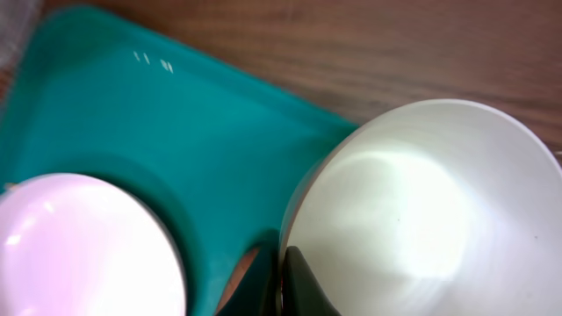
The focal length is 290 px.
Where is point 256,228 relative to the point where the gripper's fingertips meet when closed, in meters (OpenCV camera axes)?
(-0.017, 0.021, 0.128)

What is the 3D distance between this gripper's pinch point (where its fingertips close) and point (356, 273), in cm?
6.1

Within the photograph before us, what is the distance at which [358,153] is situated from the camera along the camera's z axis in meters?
0.135

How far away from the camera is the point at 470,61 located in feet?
0.661

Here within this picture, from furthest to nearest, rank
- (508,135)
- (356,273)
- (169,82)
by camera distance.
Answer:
1. (169,82)
2. (356,273)
3. (508,135)

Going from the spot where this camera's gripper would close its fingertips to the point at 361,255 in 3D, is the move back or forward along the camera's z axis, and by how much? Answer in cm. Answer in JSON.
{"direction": "forward", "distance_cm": 4.4}

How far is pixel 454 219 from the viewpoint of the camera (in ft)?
0.469

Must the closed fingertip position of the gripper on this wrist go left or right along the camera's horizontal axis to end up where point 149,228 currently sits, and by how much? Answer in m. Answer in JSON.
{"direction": "left", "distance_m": 0.101}

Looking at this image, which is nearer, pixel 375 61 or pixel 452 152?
pixel 452 152

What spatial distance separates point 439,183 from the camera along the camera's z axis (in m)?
0.141

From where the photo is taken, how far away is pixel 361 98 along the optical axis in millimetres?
212

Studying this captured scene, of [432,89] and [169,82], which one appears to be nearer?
[432,89]

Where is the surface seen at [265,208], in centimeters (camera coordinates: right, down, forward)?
(-1.0, 4.0, 22.2)

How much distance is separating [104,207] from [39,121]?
9.7 cm

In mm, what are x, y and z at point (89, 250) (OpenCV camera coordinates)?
(-161, 80, 240)

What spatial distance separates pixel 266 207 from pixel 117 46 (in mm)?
179

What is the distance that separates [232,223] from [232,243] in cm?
1.6

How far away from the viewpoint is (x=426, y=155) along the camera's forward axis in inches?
5.39

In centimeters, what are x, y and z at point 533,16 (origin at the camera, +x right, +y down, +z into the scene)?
(17.6, -9.7, 19.5)

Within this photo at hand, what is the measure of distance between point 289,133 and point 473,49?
0.144 metres

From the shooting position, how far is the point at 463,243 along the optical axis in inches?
5.64

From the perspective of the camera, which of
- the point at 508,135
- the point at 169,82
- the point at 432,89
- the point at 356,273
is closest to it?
the point at 508,135

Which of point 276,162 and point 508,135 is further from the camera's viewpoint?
point 276,162

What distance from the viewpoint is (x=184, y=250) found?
0.760ft

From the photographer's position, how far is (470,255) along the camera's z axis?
14.1 centimetres
